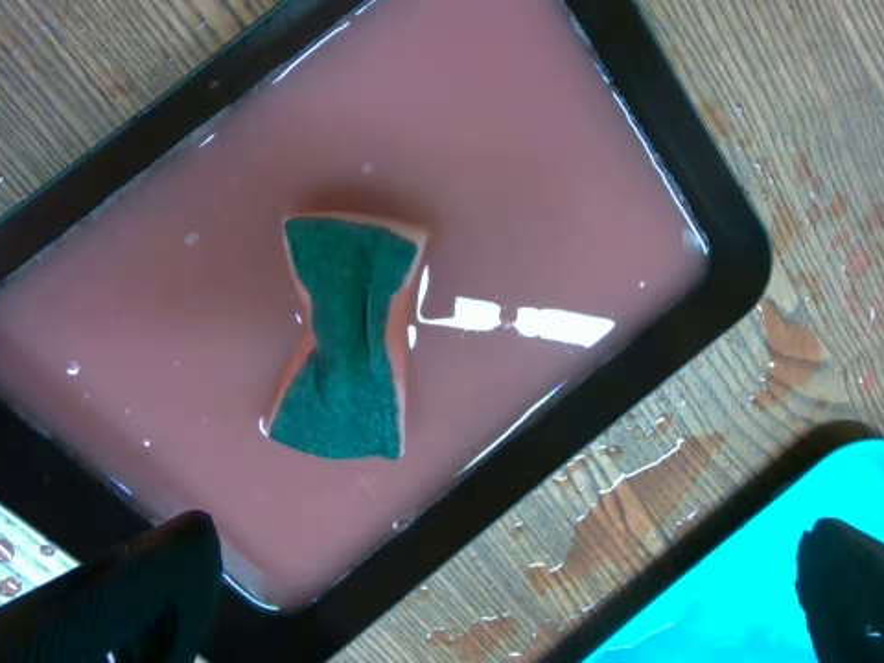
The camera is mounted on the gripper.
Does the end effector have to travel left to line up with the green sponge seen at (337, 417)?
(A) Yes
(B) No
A

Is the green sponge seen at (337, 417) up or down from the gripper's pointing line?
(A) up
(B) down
B

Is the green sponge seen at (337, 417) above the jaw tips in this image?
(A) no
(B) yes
B

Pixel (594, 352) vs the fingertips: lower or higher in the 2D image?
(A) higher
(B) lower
A

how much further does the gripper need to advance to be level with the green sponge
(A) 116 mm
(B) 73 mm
A

